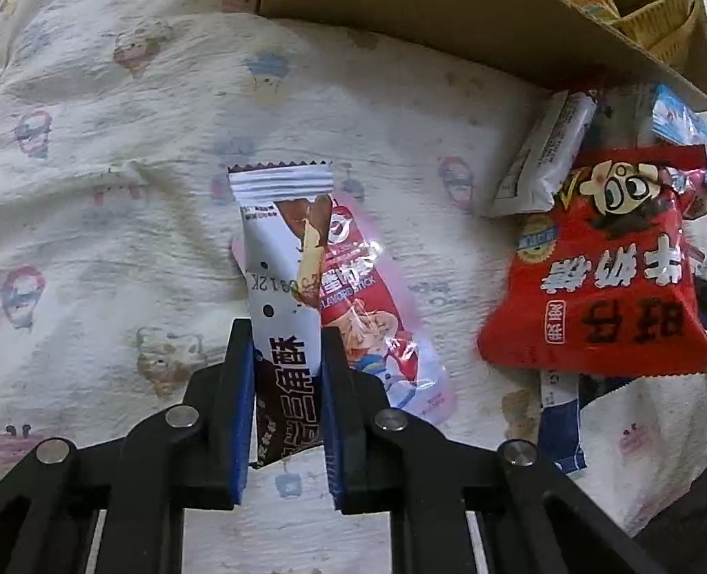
Camera distance of the spot at <103, 408>?
[A] 13.8 centimetres
[B] 23.1 centimetres
=> [A]
Camera distance of the spot at <287, 402>?
[A] 10.9 centimetres
[B] 2.6 centimetres
[C] 5.3 centimetres
=> [A]
Camera distance of the spot at <167, 571>?
[A] 4.6 centimetres
[B] 9.1 centimetres
=> [A]
Camera distance of the spot at <348, 224>?
[A] 28.7 centimetres
[B] 17.5 centimetres
=> [B]
Camera distance of the spot at <523, 105>?
[A] 12.1 centimetres
[B] 21.7 centimetres
[C] 6.8 centimetres
=> [B]
Camera distance of the spot at <325, 208>?
[A] 10.4 centimetres
[B] 4.8 centimetres
=> [A]
Find the distance between the spot at <325, 208> and the spot at <103, 408>.
[A] 22.9 centimetres
[B] 11.6 centimetres
[C] 5.9 centimetres
[D] 45.3 centimetres
=> [B]
distance the spot at <167, 571> and the spot at <287, 402>
[A] 10.4 centimetres
[B] 6.4 centimetres
[C] 16.9 centimetres
[D] 27.5 centimetres
=> [B]
